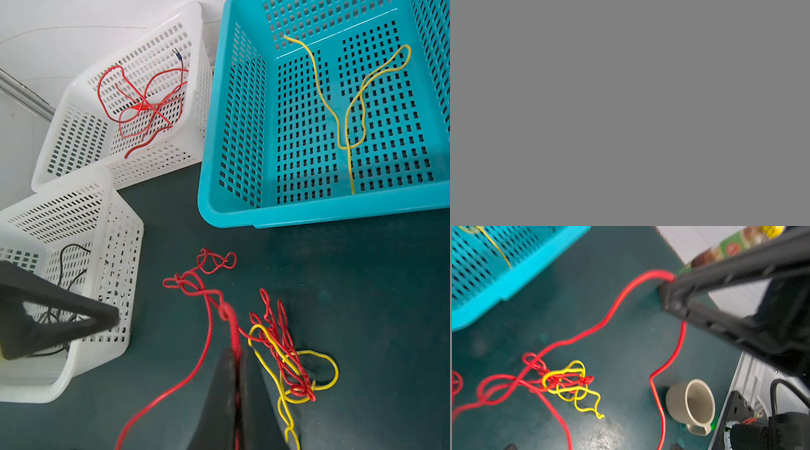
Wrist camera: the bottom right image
| distance from camera to pixel (580, 404) | 10.3 inches. |
| spatial distance pixel (709, 313) to pixel (635, 361) | 8.9 inches. |
| camera range to pixel (511, 441) | 7.8 inches. |
| farther target (pixel (511, 250), pixel (711, 330)) | Pixel (511, 250). |
| 3D dist pixel (511, 441) to pixel (711, 330) | 9.1 inches. |
